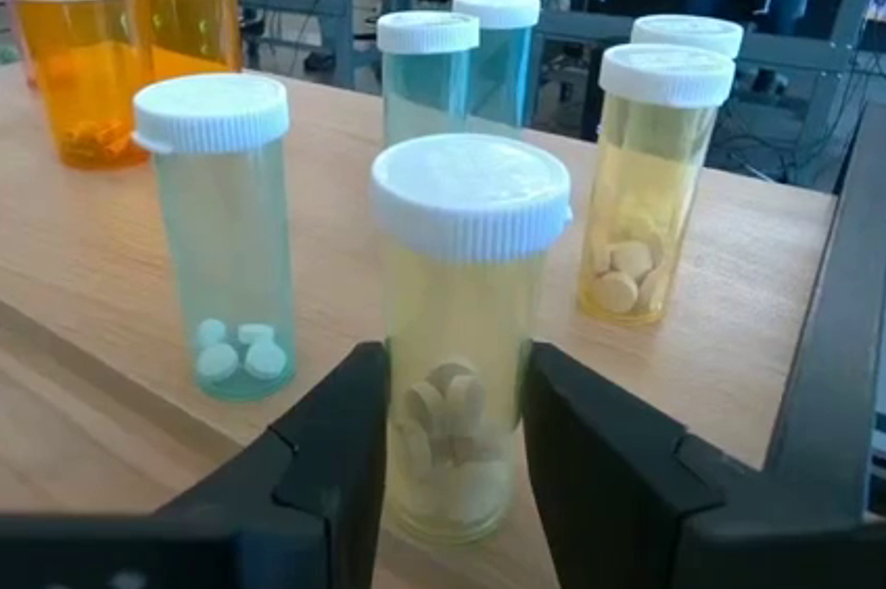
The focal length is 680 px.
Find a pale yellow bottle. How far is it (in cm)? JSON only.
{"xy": [663, 80], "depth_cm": 14.1}
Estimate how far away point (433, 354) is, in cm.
10.2
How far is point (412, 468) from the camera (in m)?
0.113
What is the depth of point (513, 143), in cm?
10.6
